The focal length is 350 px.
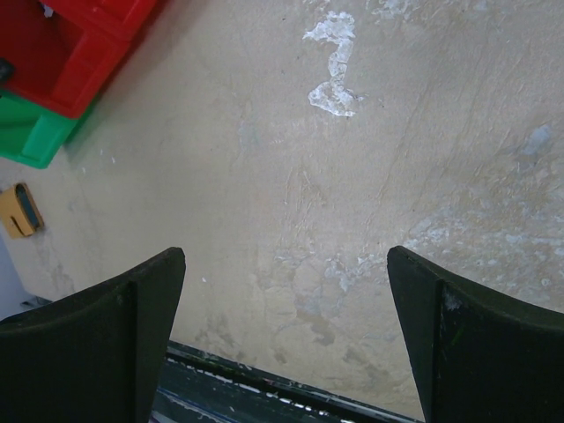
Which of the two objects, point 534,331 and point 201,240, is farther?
point 201,240

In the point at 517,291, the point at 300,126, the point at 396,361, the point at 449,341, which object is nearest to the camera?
the point at 449,341

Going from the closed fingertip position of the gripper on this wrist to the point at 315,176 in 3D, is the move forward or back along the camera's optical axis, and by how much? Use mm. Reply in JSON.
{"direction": "forward", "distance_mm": 94}

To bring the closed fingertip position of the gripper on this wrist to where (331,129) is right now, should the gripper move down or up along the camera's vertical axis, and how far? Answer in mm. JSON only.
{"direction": "up", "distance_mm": 72}

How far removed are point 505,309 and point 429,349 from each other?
34mm

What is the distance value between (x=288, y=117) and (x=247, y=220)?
96 millimetres

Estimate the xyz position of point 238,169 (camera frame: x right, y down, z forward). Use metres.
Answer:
(-0.040, -0.038, 0.280)

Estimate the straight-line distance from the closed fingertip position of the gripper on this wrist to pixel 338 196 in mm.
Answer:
100

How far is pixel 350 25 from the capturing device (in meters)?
0.20

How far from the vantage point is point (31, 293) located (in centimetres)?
69.1

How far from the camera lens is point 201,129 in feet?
0.95

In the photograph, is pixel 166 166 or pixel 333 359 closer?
pixel 333 359

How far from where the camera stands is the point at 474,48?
16.9cm

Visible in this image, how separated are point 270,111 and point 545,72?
15.9 centimetres

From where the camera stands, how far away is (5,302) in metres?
0.71

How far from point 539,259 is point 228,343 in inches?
11.57

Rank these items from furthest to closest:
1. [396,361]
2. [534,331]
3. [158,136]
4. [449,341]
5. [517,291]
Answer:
[158,136] > [396,361] > [517,291] > [449,341] > [534,331]

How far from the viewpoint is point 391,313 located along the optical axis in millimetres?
245

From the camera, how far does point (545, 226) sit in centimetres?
17.7

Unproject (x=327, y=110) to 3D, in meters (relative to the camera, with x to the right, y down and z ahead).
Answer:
(0.025, -0.068, 0.223)

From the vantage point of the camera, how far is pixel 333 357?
0.953 ft

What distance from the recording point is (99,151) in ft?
1.26

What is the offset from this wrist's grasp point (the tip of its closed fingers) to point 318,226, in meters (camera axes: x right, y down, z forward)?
(0.024, -0.008, 0.106)

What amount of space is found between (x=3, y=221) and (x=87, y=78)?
17.04 inches

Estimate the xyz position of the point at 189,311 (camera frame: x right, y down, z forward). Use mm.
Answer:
(-112, 108, 390)

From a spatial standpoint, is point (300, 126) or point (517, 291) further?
point (300, 126)

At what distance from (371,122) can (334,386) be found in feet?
0.74
